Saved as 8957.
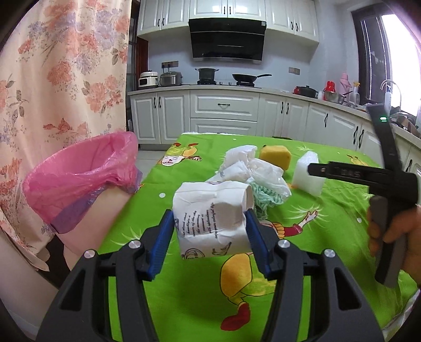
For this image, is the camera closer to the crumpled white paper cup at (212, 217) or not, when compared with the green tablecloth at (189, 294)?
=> Yes.
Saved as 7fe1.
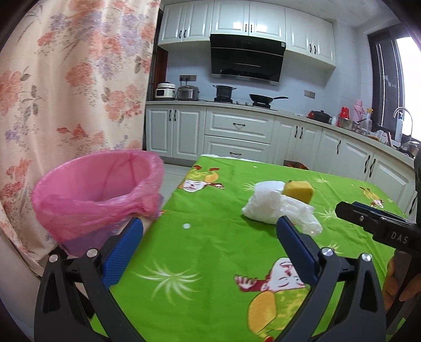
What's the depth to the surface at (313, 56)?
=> Close to 128.0cm.
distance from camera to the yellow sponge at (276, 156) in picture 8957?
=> It's roughly 29.6cm from the lens.
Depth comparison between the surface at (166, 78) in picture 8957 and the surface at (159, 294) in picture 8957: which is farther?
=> The surface at (166, 78) in picture 8957 is deeper.
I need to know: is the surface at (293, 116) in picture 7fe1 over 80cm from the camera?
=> Yes.
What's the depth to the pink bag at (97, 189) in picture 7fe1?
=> 32.3cm or so.
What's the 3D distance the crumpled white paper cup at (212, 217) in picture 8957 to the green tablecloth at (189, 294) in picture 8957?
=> That's roughly 9.4cm.
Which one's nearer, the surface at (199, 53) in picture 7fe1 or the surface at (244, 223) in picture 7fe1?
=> Should be the surface at (244, 223) in picture 7fe1.
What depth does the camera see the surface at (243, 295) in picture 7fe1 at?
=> The camera is 14.4cm from the surface at (243, 295) in picture 7fe1.
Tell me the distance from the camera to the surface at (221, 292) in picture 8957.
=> The depth is 12.8cm.
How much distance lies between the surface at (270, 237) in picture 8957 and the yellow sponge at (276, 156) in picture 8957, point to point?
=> Close to 24.4cm.
